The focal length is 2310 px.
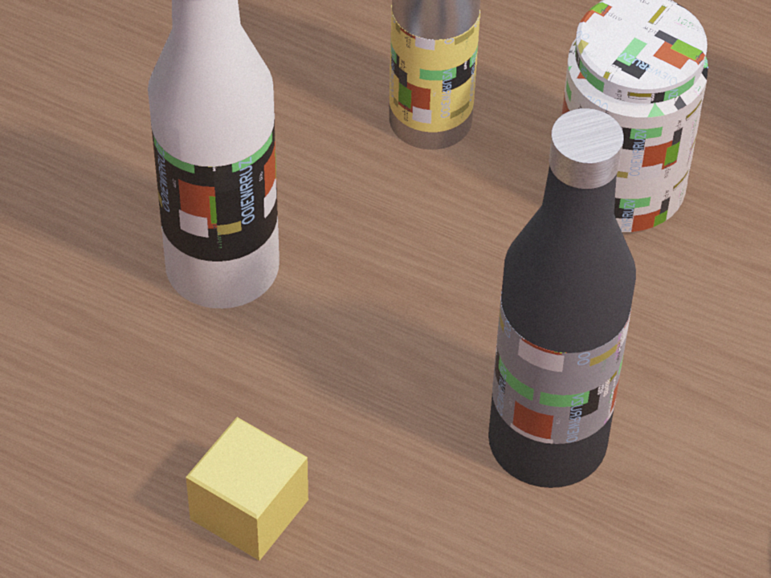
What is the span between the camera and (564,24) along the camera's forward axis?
1.326 meters

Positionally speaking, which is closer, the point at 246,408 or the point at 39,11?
the point at 246,408

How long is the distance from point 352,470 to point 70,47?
0.324m

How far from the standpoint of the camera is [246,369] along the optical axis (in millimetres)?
1178

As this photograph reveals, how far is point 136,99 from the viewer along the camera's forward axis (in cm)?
128.7

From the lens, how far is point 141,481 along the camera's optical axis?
1.137m

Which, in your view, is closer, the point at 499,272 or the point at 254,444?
the point at 254,444

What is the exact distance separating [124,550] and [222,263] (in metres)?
0.156

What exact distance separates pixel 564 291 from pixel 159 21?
0.399 metres

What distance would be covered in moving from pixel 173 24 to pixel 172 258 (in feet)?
0.524

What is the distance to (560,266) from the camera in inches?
39.87

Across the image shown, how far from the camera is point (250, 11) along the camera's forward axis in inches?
52.30

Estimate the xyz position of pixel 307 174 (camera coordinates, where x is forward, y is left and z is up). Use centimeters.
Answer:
(125.6, 4.3, 6.2)

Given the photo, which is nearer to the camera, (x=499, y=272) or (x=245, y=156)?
(x=245, y=156)

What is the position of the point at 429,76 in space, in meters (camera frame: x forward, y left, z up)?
(1.220, -0.023, 0.112)

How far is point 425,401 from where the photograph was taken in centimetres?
116.8

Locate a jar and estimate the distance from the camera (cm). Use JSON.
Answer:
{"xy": [646, 96], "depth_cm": 114.6}

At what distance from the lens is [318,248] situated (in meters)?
1.226
